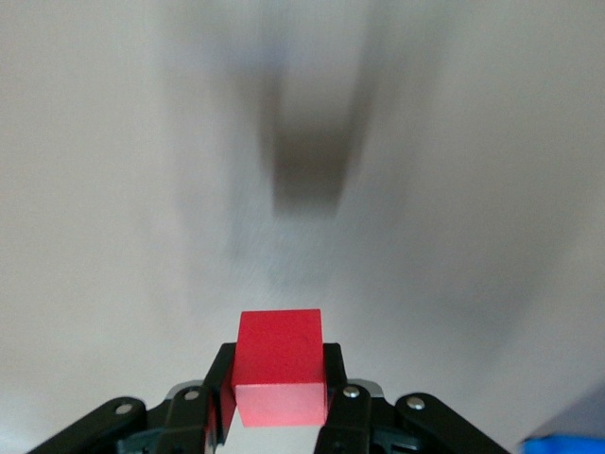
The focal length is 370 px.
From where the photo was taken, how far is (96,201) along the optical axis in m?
0.210

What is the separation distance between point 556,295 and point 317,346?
0.198 m

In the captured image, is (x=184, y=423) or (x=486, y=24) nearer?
(x=184, y=423)

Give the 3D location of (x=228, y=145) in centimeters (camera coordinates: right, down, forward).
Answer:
(-4.0, -4.3, 19.1)

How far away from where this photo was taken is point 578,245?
22.8cm

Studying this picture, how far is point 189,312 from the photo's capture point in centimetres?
26.1

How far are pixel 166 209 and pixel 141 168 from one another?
27 millimetres

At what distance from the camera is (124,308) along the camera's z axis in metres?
0.259

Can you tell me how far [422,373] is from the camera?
0.990 ft

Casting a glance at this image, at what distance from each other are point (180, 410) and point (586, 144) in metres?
0.225

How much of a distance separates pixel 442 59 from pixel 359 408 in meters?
0.152

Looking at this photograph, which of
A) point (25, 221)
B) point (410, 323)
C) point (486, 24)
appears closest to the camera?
point (486, 24)

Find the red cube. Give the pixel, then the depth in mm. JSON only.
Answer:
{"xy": [280, 367], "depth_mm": 143}

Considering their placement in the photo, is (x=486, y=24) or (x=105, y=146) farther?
(x=105, y=146)

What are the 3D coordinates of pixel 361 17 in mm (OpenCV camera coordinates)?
(25, -92, 158)

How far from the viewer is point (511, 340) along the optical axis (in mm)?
279

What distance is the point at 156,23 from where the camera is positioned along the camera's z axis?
159mm

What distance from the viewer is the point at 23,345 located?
28.1cm
